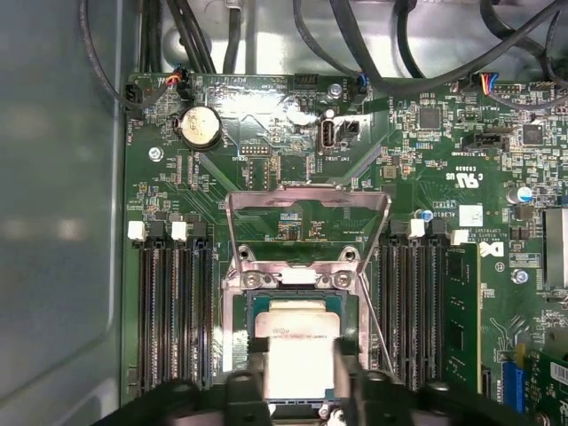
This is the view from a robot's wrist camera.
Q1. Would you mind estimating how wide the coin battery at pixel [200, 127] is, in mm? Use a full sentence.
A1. The breadth of the coin battery at pixel [200, 127] is about 25 mm.

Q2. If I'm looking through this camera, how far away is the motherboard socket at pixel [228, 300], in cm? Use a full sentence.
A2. The z-distance from the camera to the motherboard socket at pixel [228, 300] is 18.3 cm.

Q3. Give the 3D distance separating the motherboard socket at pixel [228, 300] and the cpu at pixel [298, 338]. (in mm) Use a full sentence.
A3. The actual distance between the motherboard socket at pixel [228, 300] and the cpu at pixel [298, 338] is close to 41 mm.

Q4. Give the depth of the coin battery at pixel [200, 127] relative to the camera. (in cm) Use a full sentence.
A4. The coin battery at pixel [200, 127] sits 18.2 cm from the camera.

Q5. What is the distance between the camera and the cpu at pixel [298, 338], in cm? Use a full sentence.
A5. Measured from the camera, the cpu at pixel [298, 338] is 17.7 cm away.

